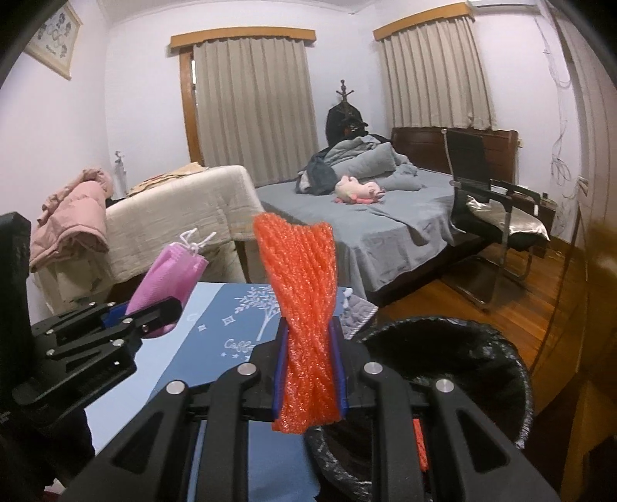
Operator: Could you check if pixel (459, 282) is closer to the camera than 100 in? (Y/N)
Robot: Y
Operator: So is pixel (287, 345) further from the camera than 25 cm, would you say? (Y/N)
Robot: N
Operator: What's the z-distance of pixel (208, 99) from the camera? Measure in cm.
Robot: ~206.3 cm
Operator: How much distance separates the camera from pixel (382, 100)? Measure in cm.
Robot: ~275.9 cm
